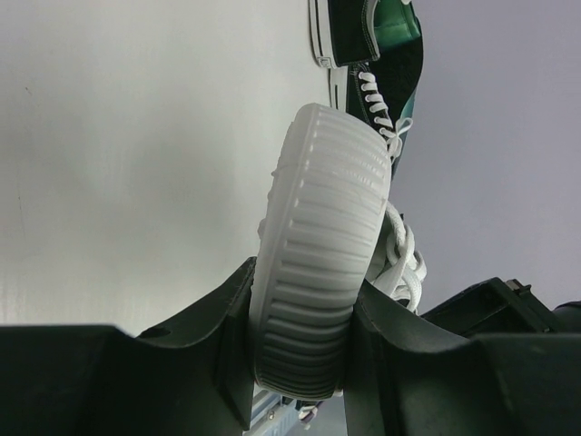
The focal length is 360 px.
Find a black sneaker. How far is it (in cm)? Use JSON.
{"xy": [341, 23], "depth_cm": 42.7}
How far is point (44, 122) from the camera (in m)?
0.18
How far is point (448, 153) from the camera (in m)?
0.73
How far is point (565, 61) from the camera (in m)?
0.65
